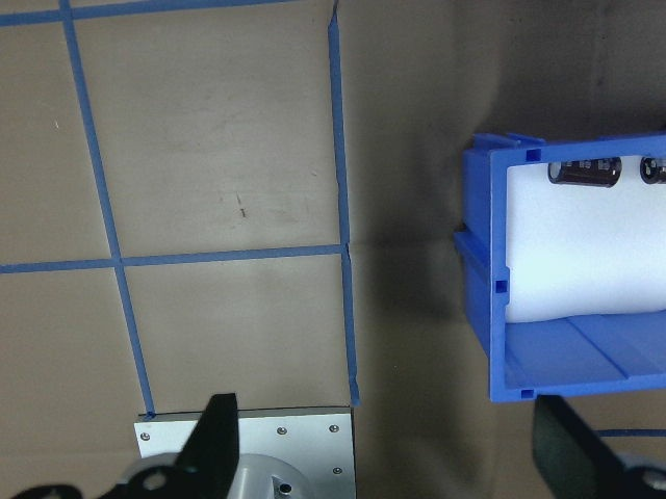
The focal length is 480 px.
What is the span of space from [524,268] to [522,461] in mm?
248

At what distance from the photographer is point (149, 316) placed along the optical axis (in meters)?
0.523

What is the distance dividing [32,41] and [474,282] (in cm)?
46.9

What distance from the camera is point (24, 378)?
550 mm

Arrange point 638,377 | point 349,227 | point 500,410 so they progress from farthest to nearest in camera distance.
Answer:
point 500,410 > point 349,227 > point 638,377

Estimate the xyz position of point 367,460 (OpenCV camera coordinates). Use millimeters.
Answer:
(36, 250, 573)

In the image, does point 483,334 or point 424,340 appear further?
point 424,340

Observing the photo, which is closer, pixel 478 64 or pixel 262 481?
pixel 478 64

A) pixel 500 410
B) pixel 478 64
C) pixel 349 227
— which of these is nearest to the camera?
pixel 478 64

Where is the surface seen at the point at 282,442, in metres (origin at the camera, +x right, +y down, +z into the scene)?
(-0.064, 0.224, 0.559)

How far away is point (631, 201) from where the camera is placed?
463 millimetres

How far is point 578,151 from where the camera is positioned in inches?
13.44

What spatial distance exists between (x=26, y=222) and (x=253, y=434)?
33.4 cm

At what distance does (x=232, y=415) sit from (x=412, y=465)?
1.642 feet

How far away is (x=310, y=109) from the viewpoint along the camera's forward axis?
17.87 inches

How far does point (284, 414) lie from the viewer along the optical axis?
1.806ft

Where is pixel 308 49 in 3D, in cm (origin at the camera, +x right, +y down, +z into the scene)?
(-2.6, -18.3, 43.8)

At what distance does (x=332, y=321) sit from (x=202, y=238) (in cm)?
16.2

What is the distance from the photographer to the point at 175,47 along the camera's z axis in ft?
1.443

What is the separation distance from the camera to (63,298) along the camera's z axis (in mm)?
518

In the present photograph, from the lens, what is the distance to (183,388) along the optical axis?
1.801ft

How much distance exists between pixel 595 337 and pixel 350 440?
0.286 metres

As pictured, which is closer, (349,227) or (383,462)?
(349,227)
